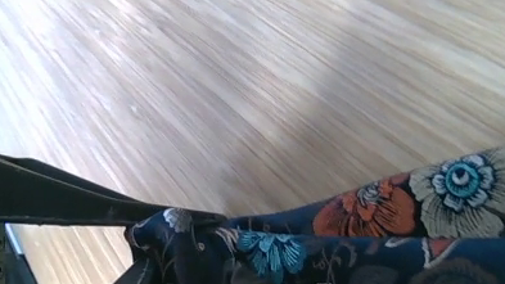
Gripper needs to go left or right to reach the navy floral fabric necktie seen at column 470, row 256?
right
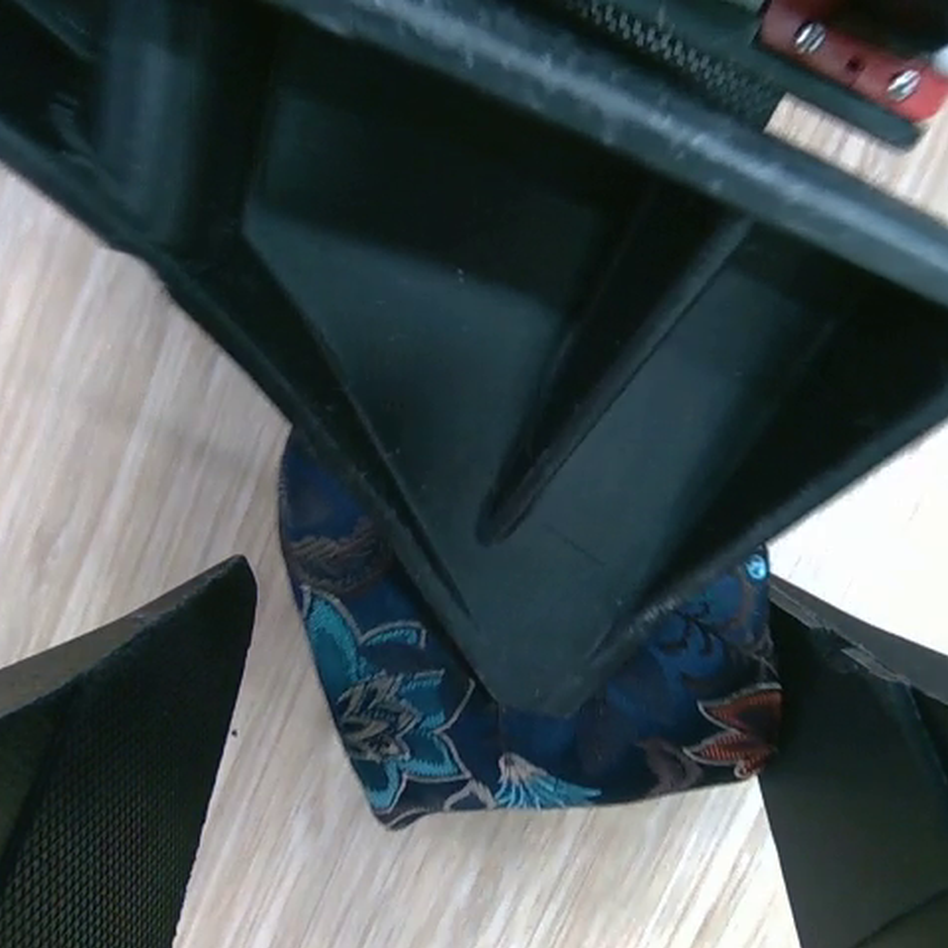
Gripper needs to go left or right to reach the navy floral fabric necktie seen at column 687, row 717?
right
